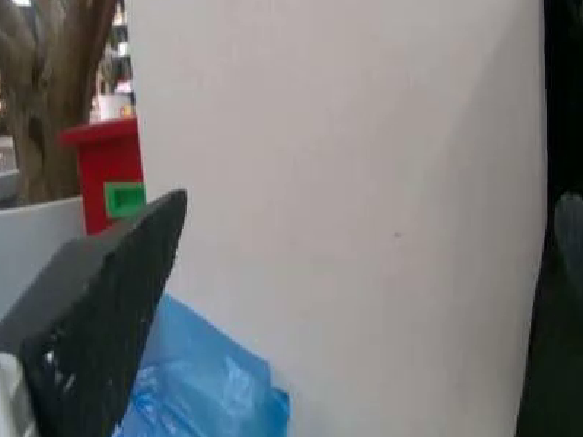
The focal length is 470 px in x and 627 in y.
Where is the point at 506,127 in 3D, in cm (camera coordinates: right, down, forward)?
(21.6, -6.9, 45.7)

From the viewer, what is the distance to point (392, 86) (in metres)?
0.467

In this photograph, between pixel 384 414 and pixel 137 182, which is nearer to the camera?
pixel 384 414

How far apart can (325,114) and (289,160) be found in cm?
5.3

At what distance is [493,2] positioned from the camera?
43.7 centimetres

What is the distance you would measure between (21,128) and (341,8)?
2.256 feet

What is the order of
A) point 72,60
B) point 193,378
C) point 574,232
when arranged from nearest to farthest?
point 574,232 < point 193,378 < point 72,60

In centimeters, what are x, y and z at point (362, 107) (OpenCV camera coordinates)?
(7.2, -8.5, 47.5)

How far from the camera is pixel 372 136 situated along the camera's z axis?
479 millimetres

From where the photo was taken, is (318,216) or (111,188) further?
(111,188)

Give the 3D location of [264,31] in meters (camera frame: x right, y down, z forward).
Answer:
(-0.026, -0.141, 0.476)

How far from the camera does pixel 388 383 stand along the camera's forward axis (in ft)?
1.726

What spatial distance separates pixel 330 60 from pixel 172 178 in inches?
7.63

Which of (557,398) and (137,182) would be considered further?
(137,182)

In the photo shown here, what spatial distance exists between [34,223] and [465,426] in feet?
2.171

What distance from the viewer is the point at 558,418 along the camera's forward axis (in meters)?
0.411

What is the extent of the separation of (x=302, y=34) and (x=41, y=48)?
0.641m

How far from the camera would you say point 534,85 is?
445mm

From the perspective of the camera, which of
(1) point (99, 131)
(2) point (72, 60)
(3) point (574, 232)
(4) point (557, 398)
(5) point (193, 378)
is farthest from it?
(2) point (72, 60)

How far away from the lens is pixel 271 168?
0.502 m

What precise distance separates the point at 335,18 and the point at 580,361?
0.329 metres

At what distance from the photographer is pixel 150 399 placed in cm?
47.2

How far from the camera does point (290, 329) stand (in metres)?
0.533
